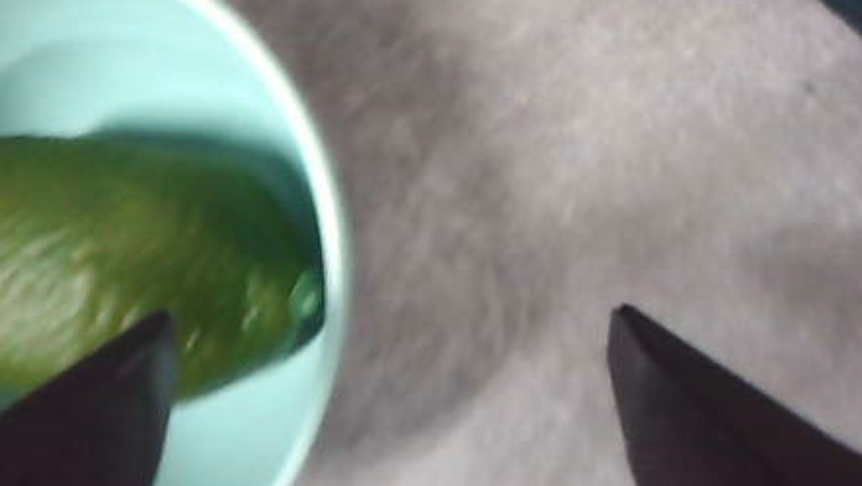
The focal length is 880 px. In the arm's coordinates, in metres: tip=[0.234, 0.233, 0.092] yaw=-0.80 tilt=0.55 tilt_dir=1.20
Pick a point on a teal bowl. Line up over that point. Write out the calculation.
Teal bowl: at (38, 36)
Going straight down, the gripper lands at: (470, 304)
Offset right in the picture ≈ -0.084 m
Offset up in the picture ≈ 0.055 m
Picture right, in the arm's axes = (cos(yaw), sin(yaw)) = (cos(-0.80), sin(-0.80)) = (0.697, -0.717)
Picture up, in the arm's axes = (-sin(yaw), cos(yaw)) = (0.717, 0.697)
Move = offset right · picture right + offset up · picture up = -0.084 · (0.697, -0.717) + 0.055 · (0.717, 0.697) = (-0.019, 0.099) m
Target = tip + move = (0.234, 0.233) + (-0.019, 0.099) = (0.215, 0.332) m
Distance to move = √((-0.019)² + 0.099²) = 0.101 m
Lined up to begin with (within 0.02 m)? 0.101 ≥ 0.02, so no
